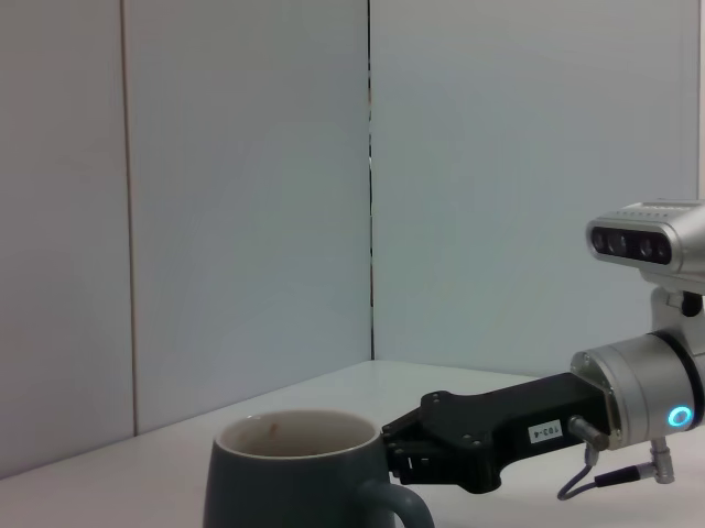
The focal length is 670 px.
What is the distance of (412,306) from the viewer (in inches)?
35.62

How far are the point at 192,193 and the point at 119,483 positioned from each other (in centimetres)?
27.8

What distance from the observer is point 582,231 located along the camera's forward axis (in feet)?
2.542

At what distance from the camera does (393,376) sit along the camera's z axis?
0.836m

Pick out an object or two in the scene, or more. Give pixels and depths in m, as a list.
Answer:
- cup (299, 479): 0.282 m

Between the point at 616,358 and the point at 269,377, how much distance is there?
18.09 inches

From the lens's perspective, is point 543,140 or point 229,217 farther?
point 543,140

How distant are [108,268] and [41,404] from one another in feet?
0.401

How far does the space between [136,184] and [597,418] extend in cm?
43.1

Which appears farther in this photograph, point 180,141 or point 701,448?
point 180,141

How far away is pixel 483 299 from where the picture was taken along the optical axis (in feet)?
2.783

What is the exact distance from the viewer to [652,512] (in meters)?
0.427

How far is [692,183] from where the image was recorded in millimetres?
710

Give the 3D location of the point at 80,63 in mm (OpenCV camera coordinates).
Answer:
(-217, -168, 557)

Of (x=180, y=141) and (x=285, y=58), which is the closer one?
(x=180, y=141)

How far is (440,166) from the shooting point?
0.869 metres

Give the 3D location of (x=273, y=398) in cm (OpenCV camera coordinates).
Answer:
(-7.8, 14.5, 73.6)

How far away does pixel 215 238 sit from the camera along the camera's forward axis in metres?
0.683
